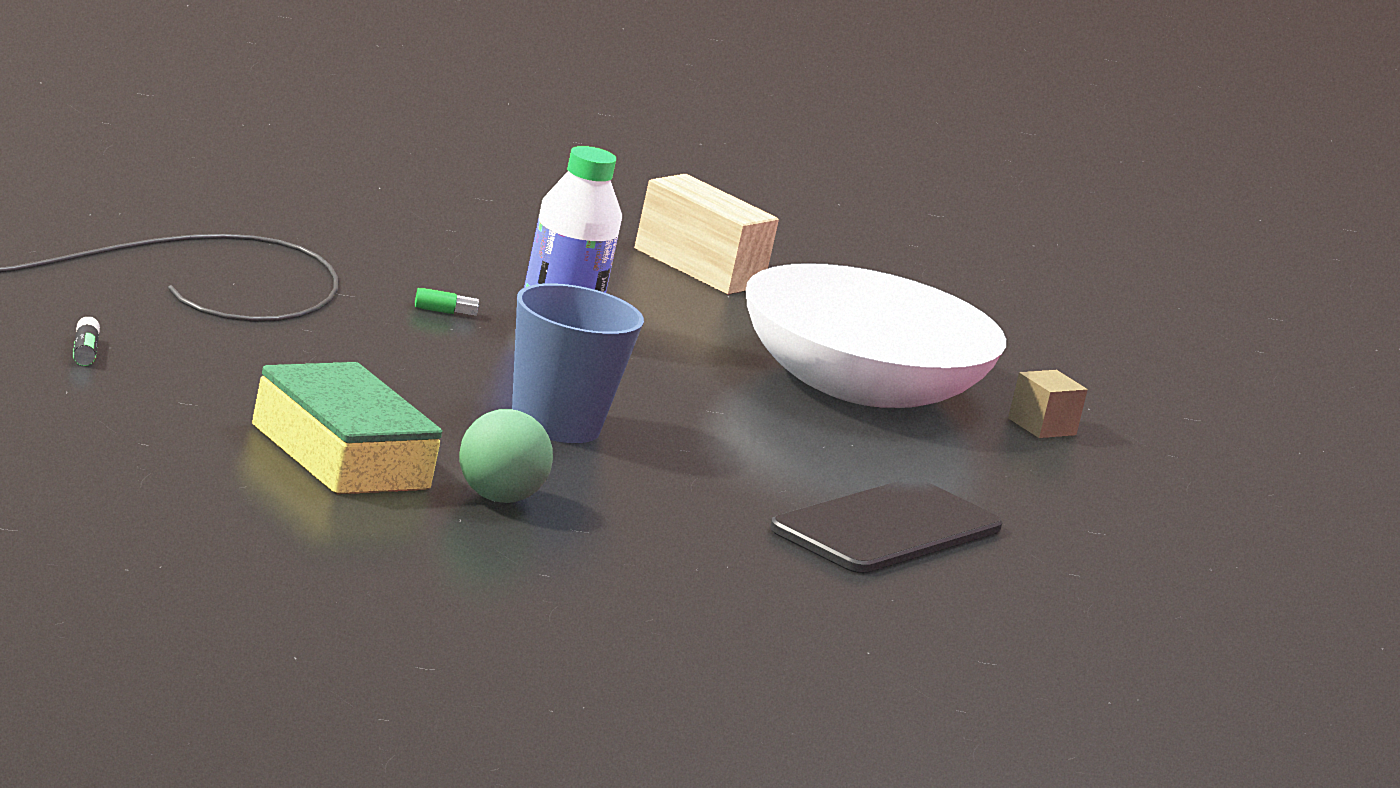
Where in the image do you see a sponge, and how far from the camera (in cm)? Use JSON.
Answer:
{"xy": [347, 427], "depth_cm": 332.5}

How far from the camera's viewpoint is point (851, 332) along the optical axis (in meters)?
3.752

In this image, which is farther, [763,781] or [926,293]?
[926,293]

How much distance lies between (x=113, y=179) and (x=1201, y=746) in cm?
93.8

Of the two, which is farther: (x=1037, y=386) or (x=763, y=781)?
(x=1037, y=386)

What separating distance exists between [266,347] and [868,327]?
44.9cm

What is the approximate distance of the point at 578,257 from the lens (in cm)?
363.2

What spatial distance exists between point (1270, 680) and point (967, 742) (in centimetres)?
26.7

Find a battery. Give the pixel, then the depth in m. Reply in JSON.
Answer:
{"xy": [86, 341], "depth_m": 3.440}

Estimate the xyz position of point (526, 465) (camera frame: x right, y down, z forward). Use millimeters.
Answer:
(-104, 43, 3343)

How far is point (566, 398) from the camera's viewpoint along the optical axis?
3.472m

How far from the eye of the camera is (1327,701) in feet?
10.993

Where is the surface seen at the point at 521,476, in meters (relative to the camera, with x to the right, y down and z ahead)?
(-0.108, 0.050, 3.344)

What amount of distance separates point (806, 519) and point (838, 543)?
3.5cm

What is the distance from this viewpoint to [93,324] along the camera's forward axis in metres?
3.471

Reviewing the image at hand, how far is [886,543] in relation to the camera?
3419mm

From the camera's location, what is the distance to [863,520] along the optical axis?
135.72 inches

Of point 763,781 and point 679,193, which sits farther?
point 679,193

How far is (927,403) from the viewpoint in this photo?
3.652 meters
